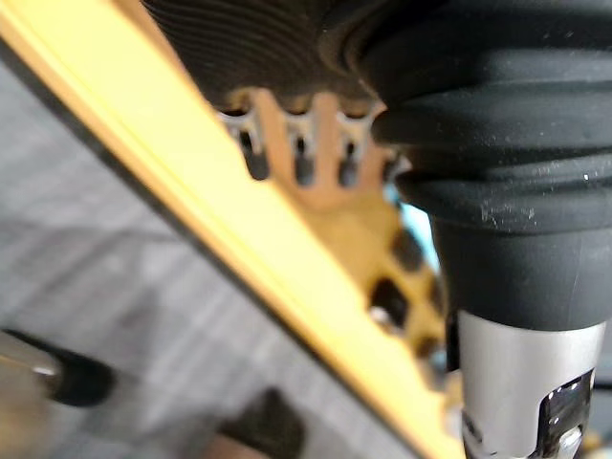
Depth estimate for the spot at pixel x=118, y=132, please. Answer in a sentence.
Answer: It's roughly 385 mm from the lens.
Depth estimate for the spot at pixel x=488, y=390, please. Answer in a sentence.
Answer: It's roughly 66 mm from the lens.
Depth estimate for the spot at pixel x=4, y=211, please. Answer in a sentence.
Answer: It's roughly 416 mm from the lens.
